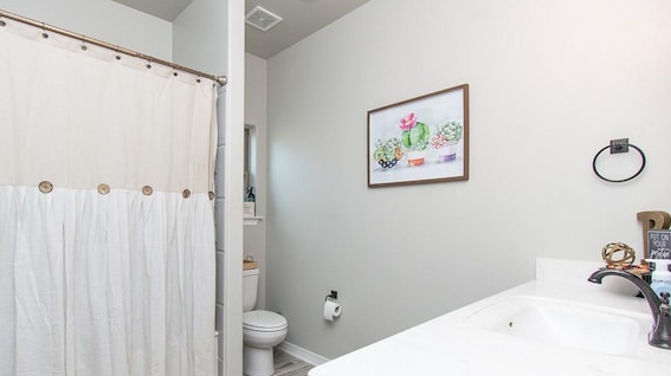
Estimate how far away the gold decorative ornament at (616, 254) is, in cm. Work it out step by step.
Edges: (601, 255), (635, 255)
Physical size ~ 12.2 cm
Size in the image = 635 - 601 = 34 px
Focal length ~ 340 px
Distance = focal length * physical size / size in the image = 340 * 12.2 / 34 = 122.0 cm
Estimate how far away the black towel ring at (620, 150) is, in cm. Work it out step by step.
Edges: (591, 162), (647, 161)
Physical size ~ 21.9 cm
Size in the image = sqrt((647 - 591)**2 + (162 - 161)**2) = 56 px
Distance = focal length * physical size / size in the image = 340 * 21.9 / 56 = 133.0 cm
